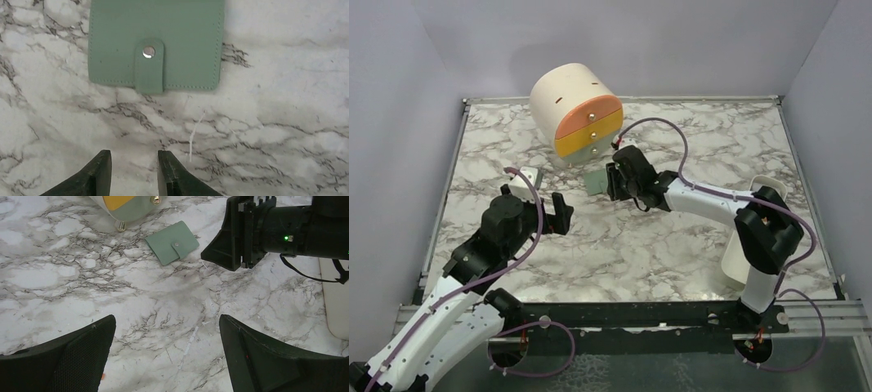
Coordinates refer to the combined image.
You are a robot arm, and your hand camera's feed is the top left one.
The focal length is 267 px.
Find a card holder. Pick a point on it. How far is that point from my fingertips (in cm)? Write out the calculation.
Where the fingertips would meet: at (134, 155), depth ≈ 14.9 cm
Card holder: at (156, 41), depth ≈ 20.4 cm
Forward = object depth - fingertip depth = 20.4 - 14.9 = 5.5 cm
Right of the fingertips ≈ 1.4 cm
Down from the fingertips ≈ -8.1 cm
Distance = sqrt(forward^2 + right^2 + down^2) = sqrt(5.5^2 + 1.4^2 + (-8.1)^2) = 9.9 cm
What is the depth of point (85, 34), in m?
0.23
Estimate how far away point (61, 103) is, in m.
0.24
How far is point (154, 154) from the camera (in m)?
0.22
